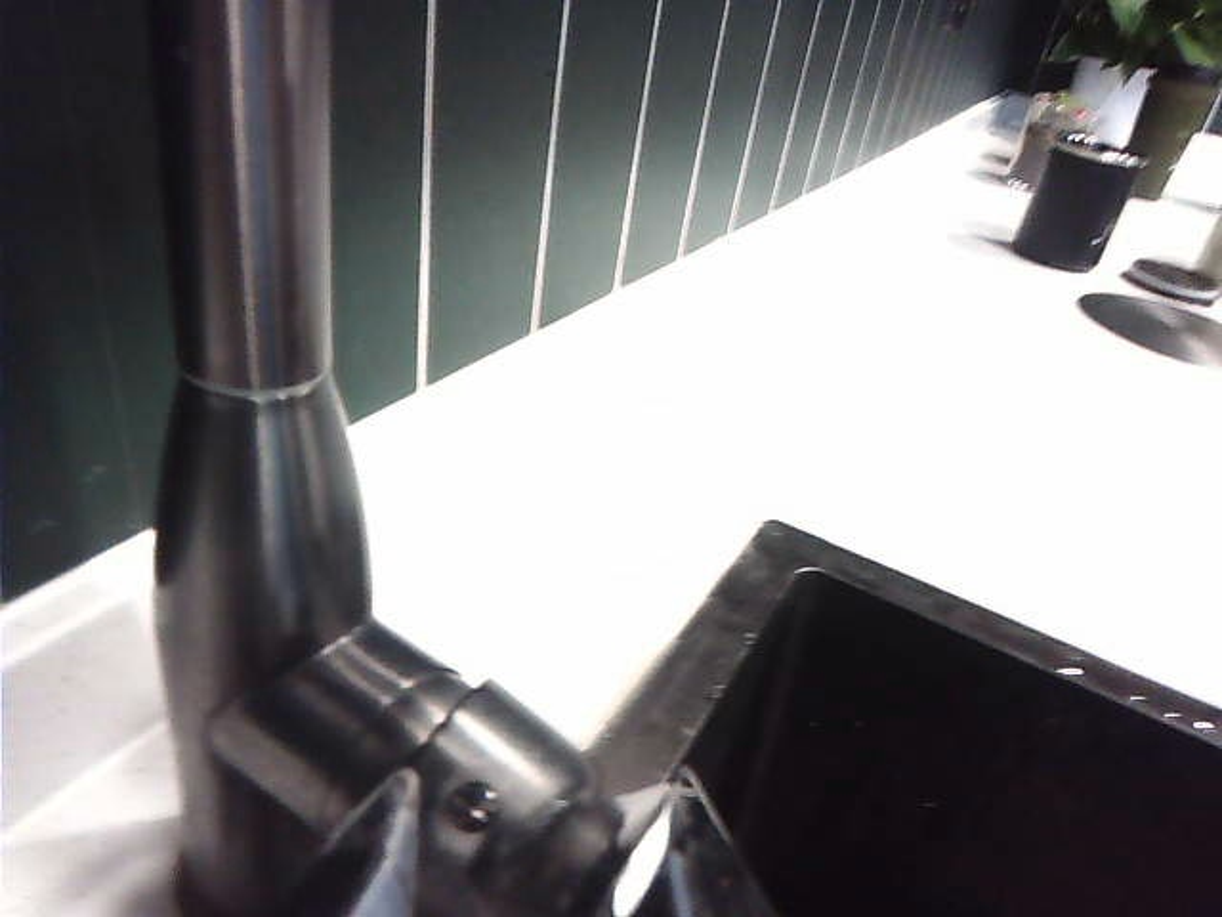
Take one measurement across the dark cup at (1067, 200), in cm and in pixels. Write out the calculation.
Real span: about 7.4 cm
Endpoints: (1036, 187), (1115, 221)
Span in the image = sqrt((1115 - 1036)^2 + (221 - 187)^2) = 86 px
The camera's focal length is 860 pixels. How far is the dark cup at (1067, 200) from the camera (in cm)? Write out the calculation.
Depth = focal length * real span / span in the image = 860 * 7.4 / 86 = 74.0 cm
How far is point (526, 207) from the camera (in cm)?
34.5
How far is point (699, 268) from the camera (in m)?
0.512
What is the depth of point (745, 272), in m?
0.542
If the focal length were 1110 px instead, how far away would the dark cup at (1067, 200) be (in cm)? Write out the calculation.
Depth = focal length * real span / span in the image = 1110 * 7.4 / 86 = 95.5 cm
